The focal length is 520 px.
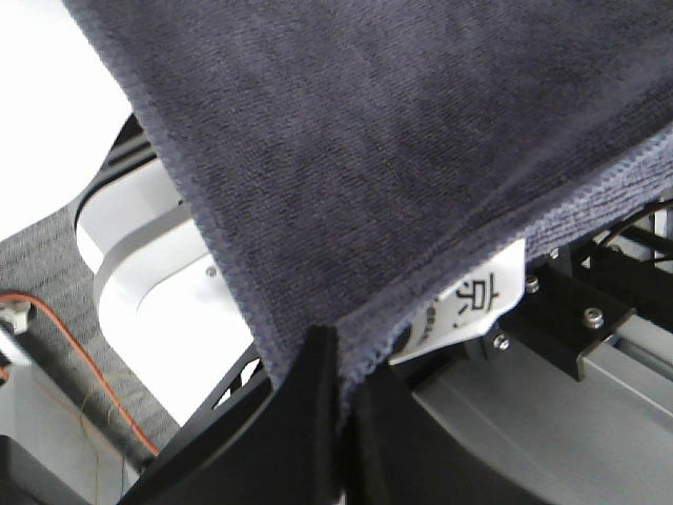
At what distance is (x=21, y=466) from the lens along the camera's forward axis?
8.65 inches

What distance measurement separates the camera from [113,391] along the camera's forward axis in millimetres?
983

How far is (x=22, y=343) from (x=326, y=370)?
93.7 cm

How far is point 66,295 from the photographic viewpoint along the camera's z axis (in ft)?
2.830

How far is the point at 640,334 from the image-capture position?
0.279 metres

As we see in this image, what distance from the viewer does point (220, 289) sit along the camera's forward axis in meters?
0.463

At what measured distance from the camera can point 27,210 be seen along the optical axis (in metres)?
0.203

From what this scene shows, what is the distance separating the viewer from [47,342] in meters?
0.882

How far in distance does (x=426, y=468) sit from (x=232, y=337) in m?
0.444

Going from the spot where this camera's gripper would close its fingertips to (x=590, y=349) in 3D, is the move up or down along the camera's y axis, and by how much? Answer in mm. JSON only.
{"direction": "down", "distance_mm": 30}

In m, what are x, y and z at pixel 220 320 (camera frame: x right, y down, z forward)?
(-0.105, 0.083, 0.477)

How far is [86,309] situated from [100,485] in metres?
0.361

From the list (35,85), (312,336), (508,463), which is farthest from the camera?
(508,463)

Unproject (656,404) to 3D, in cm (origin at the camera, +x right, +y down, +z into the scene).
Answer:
(15.8, 8.6, 25.7)

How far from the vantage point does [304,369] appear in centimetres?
9.5

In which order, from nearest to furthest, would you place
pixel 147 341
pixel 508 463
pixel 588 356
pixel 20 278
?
pixel 588 356 < pixel 508 463 < pixel 147 341 < pixel 20 278

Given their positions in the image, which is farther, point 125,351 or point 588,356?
point 125,351

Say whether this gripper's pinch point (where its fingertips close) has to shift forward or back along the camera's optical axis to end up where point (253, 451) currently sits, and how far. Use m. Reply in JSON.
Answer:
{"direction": "back", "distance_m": 0.050}

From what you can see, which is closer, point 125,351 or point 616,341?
point 616,341

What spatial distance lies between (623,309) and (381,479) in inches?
10.24

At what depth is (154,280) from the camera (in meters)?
0.434

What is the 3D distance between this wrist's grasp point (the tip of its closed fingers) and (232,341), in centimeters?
39.2

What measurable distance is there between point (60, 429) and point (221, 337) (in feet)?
1.995

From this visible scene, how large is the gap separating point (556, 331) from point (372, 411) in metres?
0.232

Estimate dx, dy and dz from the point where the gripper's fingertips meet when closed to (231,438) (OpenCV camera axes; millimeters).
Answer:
(-59, 88, 180)

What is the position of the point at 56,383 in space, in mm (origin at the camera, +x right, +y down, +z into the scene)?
(-489, 271, 922)
